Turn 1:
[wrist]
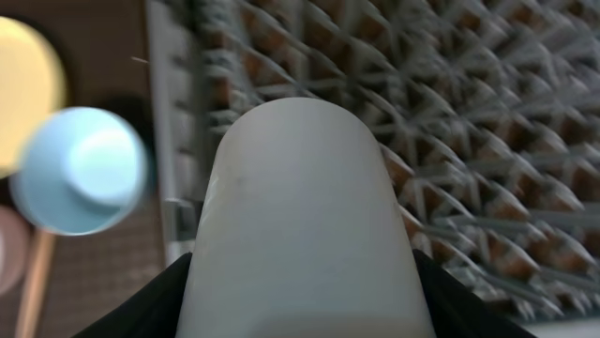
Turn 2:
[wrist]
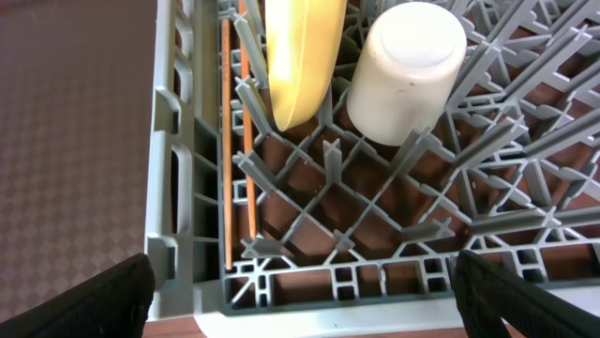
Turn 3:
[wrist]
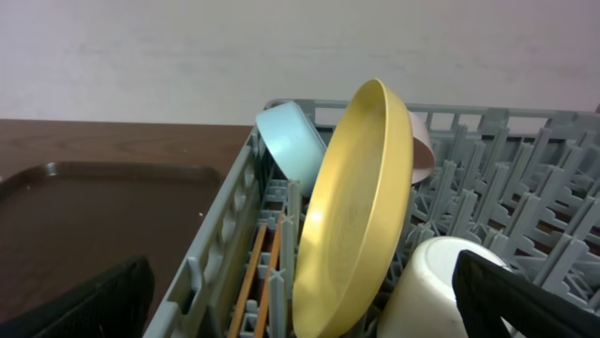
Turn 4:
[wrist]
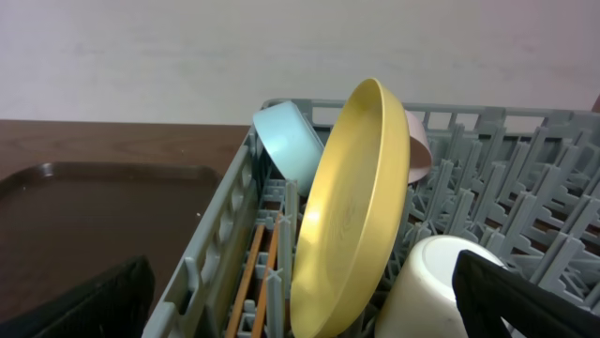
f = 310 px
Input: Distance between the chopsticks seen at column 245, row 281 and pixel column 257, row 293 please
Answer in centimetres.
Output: 1.5 centimeters.
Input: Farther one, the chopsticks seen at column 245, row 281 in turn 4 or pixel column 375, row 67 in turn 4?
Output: Pixel column 375, row 67 in turn 4.
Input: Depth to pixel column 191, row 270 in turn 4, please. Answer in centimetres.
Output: 18.5 centimeters.
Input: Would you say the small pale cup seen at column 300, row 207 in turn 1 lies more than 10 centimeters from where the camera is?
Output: No.
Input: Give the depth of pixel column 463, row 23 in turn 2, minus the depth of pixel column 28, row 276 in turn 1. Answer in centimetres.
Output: -4.3 centimeters.
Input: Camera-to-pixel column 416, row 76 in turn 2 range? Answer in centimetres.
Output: 17.4 centimeters.
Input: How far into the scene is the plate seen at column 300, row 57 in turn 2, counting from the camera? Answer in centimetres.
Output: 14.1 centimeters.
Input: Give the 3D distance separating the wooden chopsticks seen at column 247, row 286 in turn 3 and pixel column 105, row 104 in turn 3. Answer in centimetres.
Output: 53.9 centimeters.
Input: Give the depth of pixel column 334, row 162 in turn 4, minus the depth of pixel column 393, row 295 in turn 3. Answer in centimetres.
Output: 9.3 centimeters.
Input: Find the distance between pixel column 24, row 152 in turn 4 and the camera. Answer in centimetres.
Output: 50.5 centimeters.
